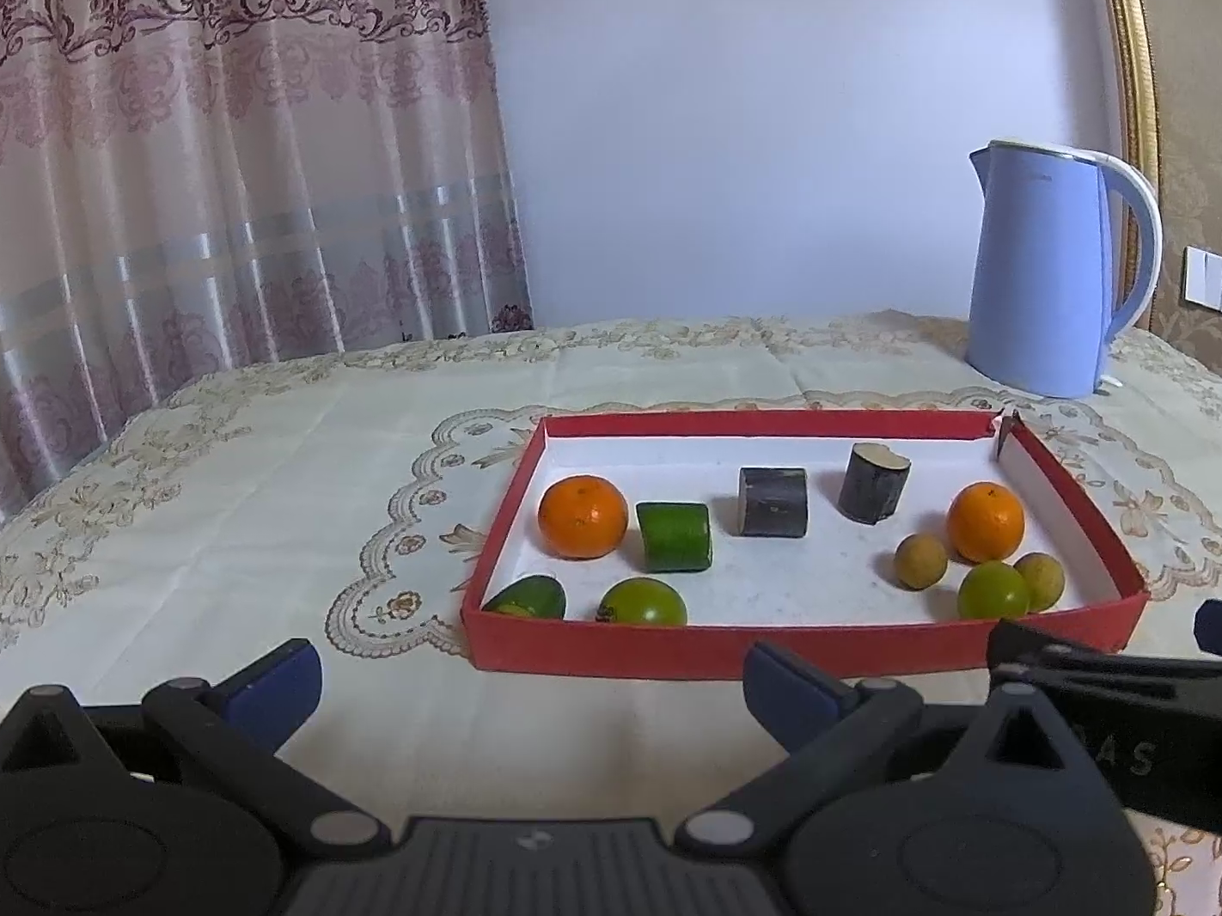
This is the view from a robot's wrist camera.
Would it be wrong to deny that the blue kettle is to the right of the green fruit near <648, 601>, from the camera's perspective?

yes

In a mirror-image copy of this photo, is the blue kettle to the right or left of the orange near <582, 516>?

left

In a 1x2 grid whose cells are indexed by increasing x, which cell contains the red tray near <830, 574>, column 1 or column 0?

column 1

